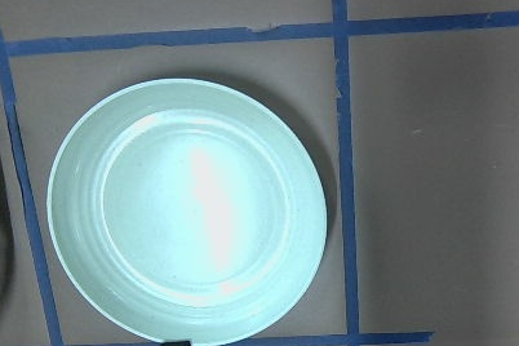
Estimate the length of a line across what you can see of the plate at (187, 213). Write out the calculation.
True size ≈ 19.8 cm
Edge pixels: (46, 193), (327, 230)
Apparent size = √((327 − 46)² + (230 − 193)²) = 283 px
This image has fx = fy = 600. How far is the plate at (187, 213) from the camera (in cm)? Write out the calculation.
Depth = focal length × true size / apparent size = 600 × 19.8 / 283 = 42.0 cm
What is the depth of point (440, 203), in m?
0.444
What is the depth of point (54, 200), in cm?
42.6
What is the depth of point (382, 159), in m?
0.435
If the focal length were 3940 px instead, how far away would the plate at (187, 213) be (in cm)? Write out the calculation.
Depth = focal length × true size / apparent size = 3940 × 19.8 / 283 = 275.7 cm
